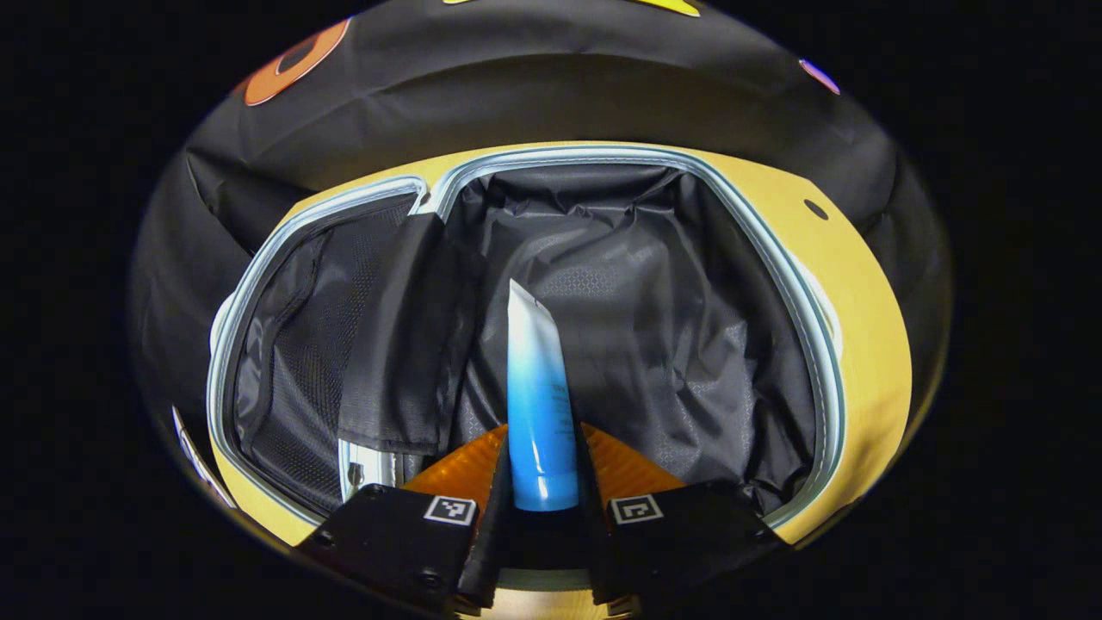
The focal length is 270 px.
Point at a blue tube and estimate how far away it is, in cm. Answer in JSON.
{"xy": [541, 420], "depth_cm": 11.9}
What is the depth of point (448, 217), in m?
0.17
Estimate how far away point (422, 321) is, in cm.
13.4
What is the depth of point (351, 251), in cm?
17.8
